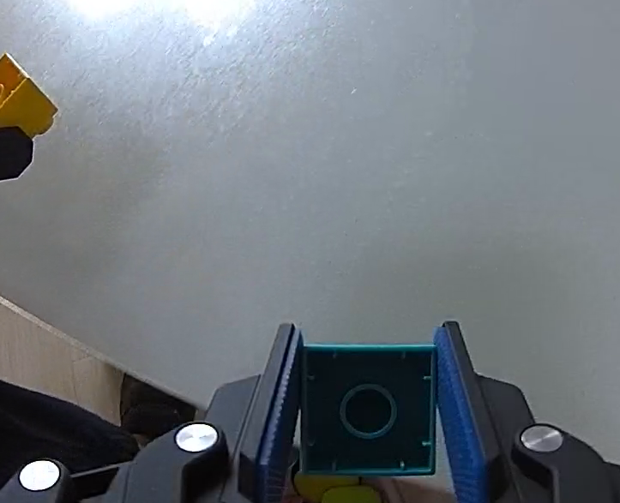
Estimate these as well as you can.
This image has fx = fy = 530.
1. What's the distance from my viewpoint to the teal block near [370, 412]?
about 0.113m
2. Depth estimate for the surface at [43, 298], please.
about 0.242m
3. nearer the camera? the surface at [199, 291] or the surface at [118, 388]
the surface at [199, 291]
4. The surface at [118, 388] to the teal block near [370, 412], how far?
about 0.686m
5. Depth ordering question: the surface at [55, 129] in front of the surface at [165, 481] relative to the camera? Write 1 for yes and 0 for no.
0
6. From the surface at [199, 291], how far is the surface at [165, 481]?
about 0.156m
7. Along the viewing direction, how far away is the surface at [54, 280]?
about 0.245m
